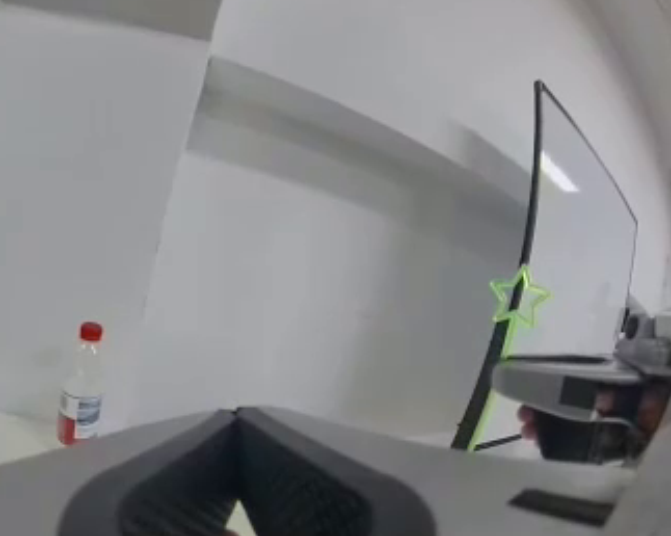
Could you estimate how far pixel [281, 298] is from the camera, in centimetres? 72.6 cm
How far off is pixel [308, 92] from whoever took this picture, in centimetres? 55.8 cm
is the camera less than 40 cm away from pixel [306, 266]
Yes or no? No
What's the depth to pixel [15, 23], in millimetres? 240 mm
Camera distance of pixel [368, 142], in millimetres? 759 mm
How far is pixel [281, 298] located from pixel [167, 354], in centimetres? 29.2 cm
